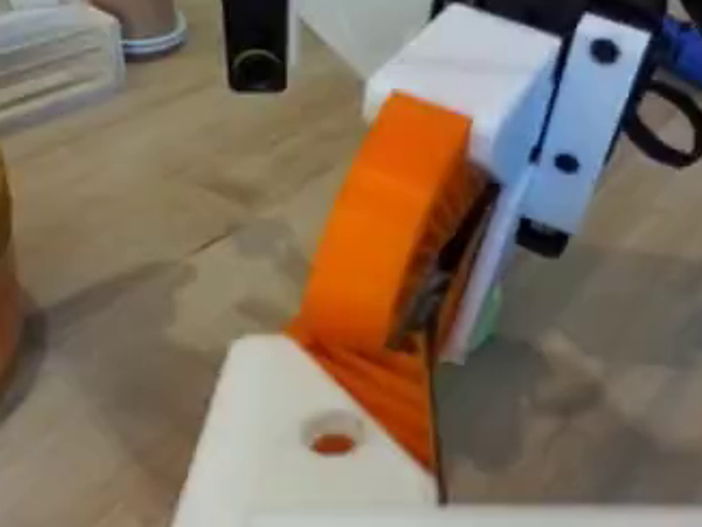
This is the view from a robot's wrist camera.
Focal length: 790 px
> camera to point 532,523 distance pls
Its depth is about 8.5 centimetres.
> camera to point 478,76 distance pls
Its depth is about 17.5 centimetres.
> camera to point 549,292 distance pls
Its depth is about 42.8 centimetres.
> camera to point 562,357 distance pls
Its depth is about 39.1 centimetres.
